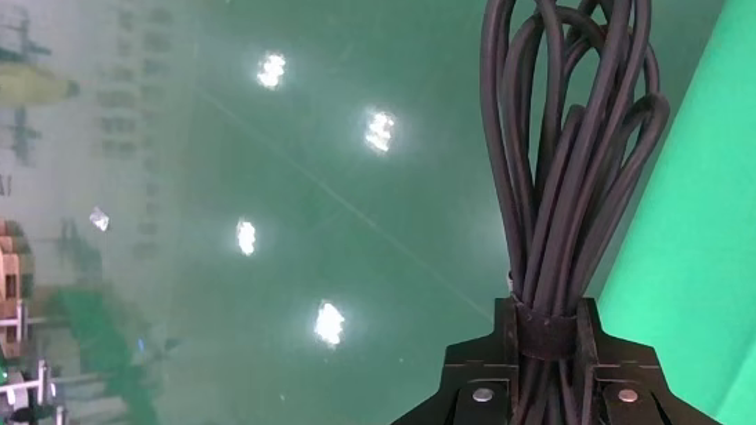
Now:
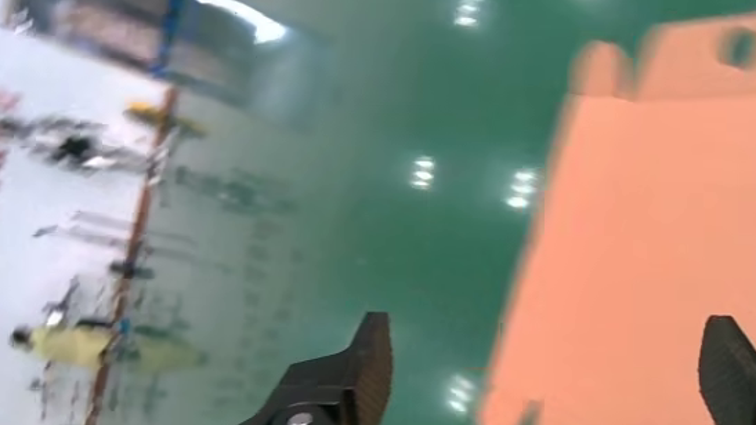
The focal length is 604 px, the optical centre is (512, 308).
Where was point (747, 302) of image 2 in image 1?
out of view
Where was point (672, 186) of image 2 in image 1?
out of view
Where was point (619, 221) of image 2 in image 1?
out of view
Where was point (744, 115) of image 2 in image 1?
out of view
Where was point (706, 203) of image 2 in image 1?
out of view
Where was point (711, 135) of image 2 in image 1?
out of view
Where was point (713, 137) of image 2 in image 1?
out of view
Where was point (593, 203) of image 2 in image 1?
out of view
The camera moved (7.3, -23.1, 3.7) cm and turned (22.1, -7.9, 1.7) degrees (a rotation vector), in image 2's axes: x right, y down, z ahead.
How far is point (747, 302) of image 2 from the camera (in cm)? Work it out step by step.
Same point in image 1: out of view, so can't triangulate
Depth ≈ 32.7 cm
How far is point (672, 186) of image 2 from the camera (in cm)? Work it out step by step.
Same point in image 1: out of view, so can't triangulate
Depth ≈ 37.1 cm
